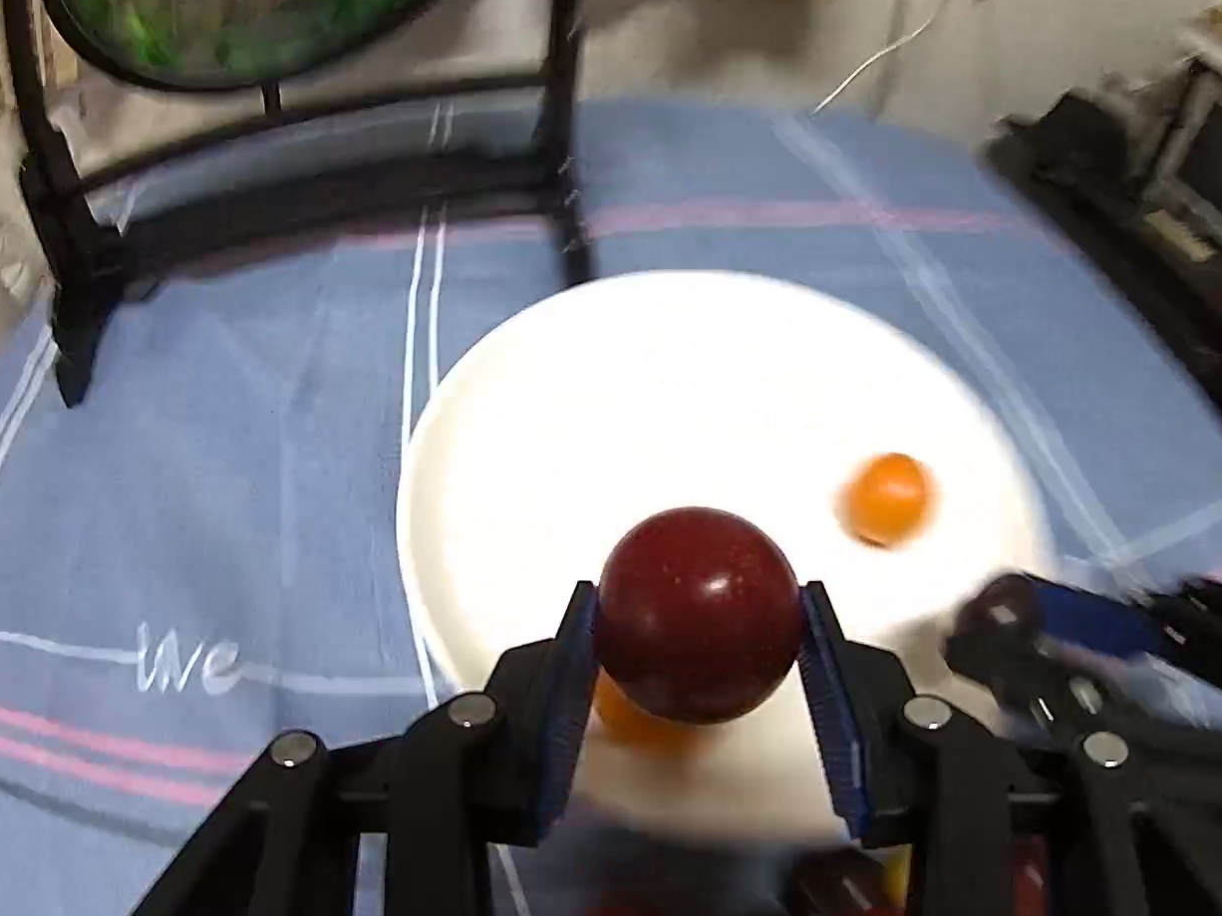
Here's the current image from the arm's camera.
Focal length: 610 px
Making a collage where they overlap and the real depth order is kept, which of the dark red round fruit located at 698,627 or the orange fruit located at 884,497 goes behind?
The orange fruit

To move the view from the dark red round fruit located at 698,627 over to the orange fruit located at 884,497, should the frame pan right or left?
Right

